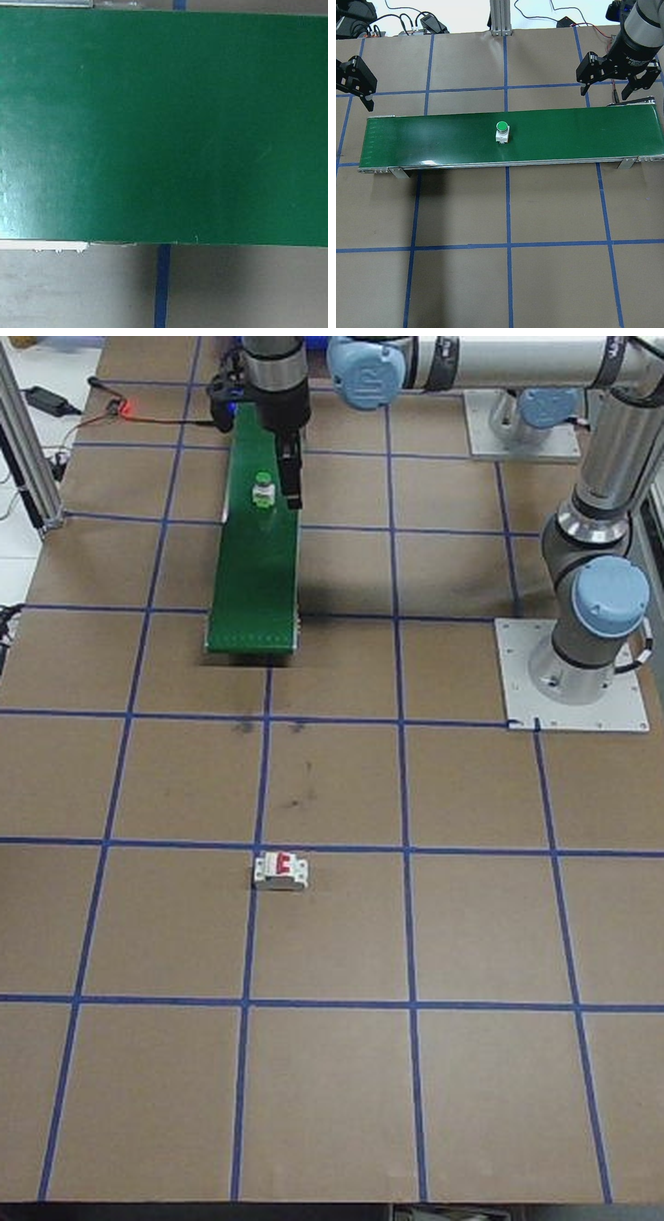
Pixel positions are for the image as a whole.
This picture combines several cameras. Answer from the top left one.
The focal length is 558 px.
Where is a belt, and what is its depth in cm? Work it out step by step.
Pixel: (224, 127)
Edge pixels: (223, 243), (231, 13)
Size in pixels = √((231 − 223)² + (243 − 13)²) = 230 px
Real size ≈ 14.6 cm
Depth = focal length × real size / size in pixels = 558 × 14.6 / 230 = 35.4 cm
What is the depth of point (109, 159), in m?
0.365
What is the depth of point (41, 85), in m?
0.354
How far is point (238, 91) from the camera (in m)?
0.356
